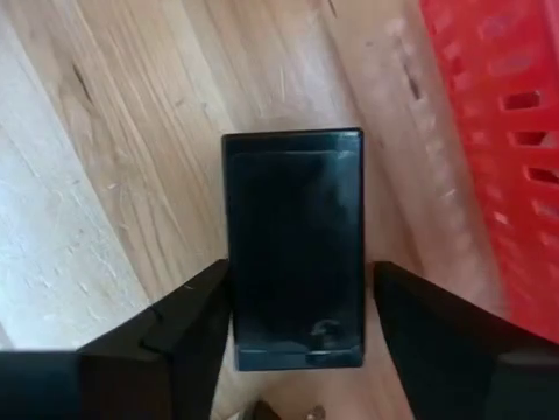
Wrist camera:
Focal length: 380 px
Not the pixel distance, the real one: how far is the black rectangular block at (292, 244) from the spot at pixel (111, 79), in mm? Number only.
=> 67
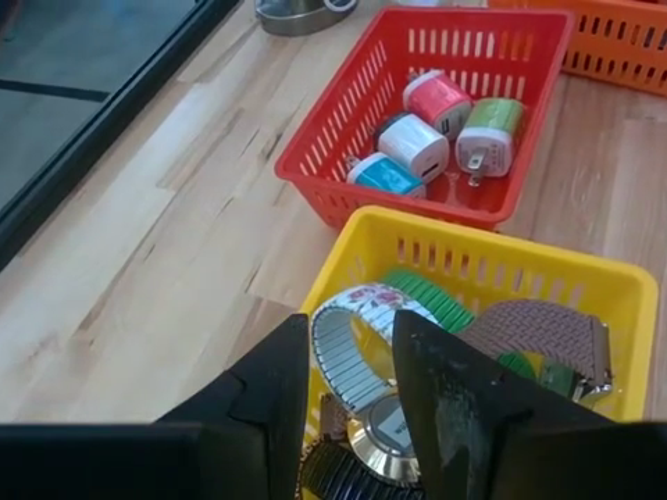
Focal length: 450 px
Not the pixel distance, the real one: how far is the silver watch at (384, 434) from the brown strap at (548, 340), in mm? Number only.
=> 63
